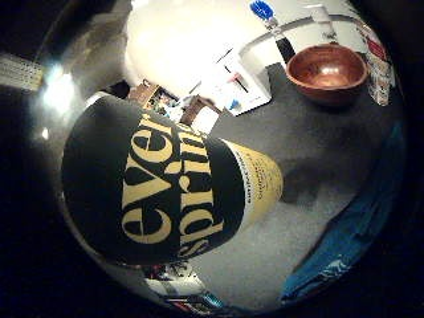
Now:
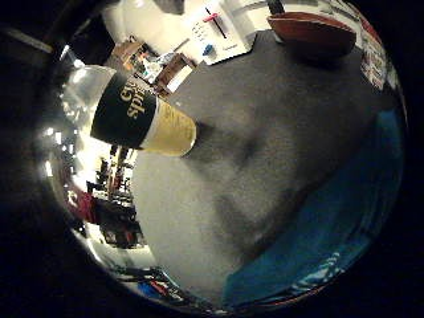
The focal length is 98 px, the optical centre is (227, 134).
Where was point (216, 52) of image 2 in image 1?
[241, 105]
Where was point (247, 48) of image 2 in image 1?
[268, 97]
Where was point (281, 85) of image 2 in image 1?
[307, 140]
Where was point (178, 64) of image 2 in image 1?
[197, 106]
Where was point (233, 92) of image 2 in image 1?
[269, 148]
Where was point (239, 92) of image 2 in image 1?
[274, 149]
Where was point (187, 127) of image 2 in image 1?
hidden
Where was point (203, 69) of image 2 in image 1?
[229, 118]
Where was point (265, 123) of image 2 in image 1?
[301, 177]
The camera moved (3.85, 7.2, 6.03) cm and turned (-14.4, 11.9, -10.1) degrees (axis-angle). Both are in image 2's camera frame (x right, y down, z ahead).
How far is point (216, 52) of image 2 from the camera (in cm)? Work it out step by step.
Same point in image 1: (241, 105)
Lens distortion: too large to triangulate
Depth by eye ≈ 24.8 cm
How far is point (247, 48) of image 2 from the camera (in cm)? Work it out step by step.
Same point in image 1: (268, 97)
Lens distortion: too large to triangulate
Depth by eye ≈ 21.7 cm
